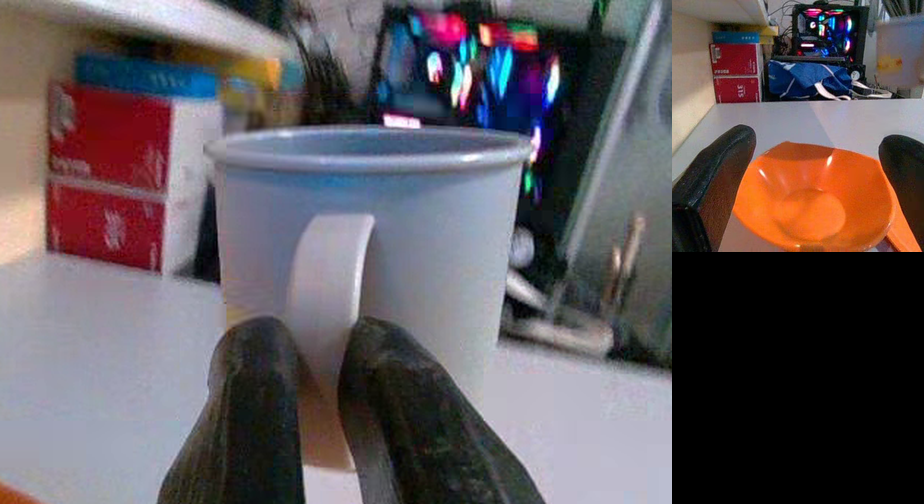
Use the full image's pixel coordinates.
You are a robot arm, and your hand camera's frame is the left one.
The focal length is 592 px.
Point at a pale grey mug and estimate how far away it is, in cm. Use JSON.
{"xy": [361, 246], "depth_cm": 10.3}
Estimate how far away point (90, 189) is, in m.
0.699
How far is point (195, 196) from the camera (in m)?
0.756
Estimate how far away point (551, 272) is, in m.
0.898
